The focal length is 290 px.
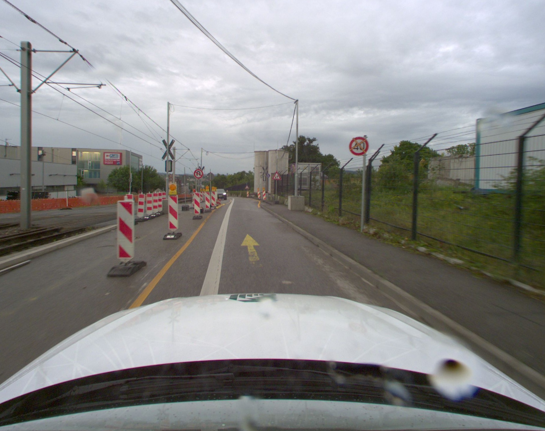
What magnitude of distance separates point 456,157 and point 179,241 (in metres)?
29.3

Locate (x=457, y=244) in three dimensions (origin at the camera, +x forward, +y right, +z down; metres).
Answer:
(6.43, 3.84, 0.57)

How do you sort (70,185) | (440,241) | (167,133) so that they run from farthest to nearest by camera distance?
(70,185)
(167,133)
(440,241)

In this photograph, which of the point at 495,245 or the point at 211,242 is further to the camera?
the point at 211,242

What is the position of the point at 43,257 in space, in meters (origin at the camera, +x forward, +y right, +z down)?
(5.97, -4.99, 0.90)

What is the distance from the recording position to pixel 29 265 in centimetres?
535

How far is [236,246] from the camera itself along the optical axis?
24.1 ft

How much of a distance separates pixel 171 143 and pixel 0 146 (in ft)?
212

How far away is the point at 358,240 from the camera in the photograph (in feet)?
25.9

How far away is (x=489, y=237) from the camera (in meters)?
6.10

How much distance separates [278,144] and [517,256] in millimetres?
48993

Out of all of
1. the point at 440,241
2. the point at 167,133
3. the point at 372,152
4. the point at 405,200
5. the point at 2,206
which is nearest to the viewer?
the point at 440,241

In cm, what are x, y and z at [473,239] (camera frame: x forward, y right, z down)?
(625, 404, 45)

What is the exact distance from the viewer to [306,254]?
673 centimetres

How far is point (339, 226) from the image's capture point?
34.7 feet

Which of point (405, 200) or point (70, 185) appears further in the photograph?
point (70, 185)

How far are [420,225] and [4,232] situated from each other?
13478mm

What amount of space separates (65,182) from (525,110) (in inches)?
2776

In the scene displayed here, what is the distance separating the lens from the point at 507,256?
4662 mm

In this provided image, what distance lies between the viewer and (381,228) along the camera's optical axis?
8.61 m

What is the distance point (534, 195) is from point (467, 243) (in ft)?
5.32

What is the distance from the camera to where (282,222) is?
1236cm

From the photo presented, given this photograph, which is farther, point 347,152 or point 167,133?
point 167,133
